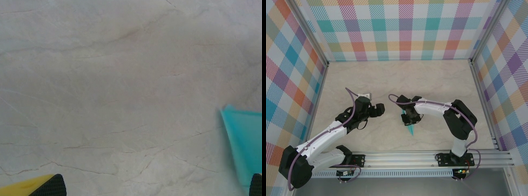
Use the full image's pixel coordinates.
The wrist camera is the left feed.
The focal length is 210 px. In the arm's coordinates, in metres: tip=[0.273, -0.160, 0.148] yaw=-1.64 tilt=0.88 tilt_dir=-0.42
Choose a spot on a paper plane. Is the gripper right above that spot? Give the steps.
Paper plane: pixel (257, 143)
Where the gripper would land: (104, 184)
Offset right in the image ≈ 0.186 m
Offset up in the image ≈ 0.048 m
Image right, in the arm's axes = (cos(yaw), sin(yaw)) = (cos(-1.64), sin(-1.64)) = (-0.069, -0.998)
Image up, in the arm's axes = (-sin(yaw), cos(yaw)) = (0.998, -0.069)
Move = offset right × image right + offset up × image up = 0.186 × (-0.069, -0.998) + 0.048 × (0.998, -0.069) = (0.035, -0.189) m
New position = tip + move = (0.273, -0.160) + (0.035, -0.189) = (0.308, -0.349) m
Distance to move = √(0.035² + (-0.189)²) = 0.192 m
Lined up (within 0.02 m)? 0.192 ≥ 0.02, so no
